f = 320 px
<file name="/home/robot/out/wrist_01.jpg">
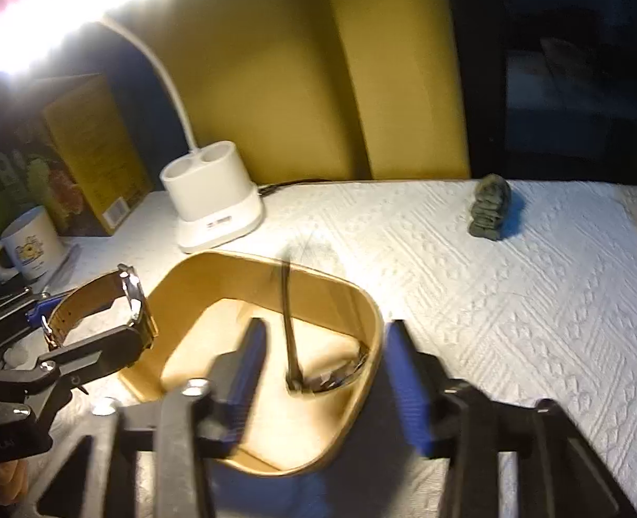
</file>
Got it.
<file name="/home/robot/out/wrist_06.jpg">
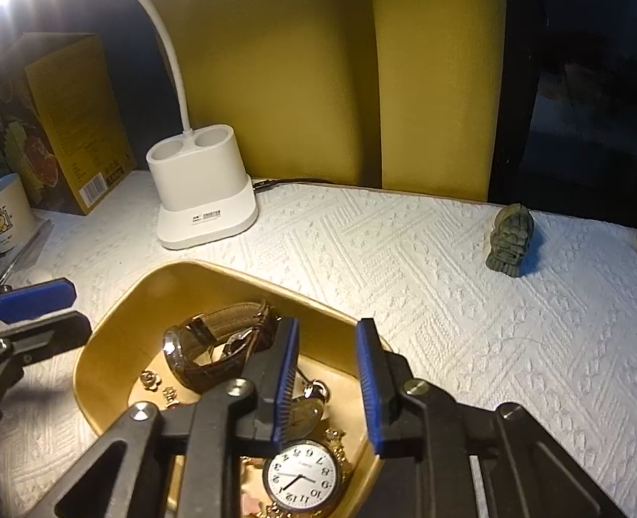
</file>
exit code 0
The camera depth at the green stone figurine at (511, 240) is 8.2 in.
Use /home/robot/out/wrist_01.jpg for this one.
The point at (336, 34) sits 9.8 in from the camera.
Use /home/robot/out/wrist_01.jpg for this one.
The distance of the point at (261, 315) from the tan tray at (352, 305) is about 3.3 in.
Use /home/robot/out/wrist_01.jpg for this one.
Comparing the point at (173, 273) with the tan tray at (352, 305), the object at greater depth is the point at (173, 273).
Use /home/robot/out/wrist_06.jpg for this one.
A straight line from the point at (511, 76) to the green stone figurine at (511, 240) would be 5.6 in long.
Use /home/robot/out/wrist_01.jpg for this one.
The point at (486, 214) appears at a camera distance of 9.3 in.
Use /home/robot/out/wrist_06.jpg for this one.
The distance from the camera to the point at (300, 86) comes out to 10.3 in.
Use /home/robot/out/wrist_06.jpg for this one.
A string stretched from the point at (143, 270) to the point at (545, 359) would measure 13.0 in.
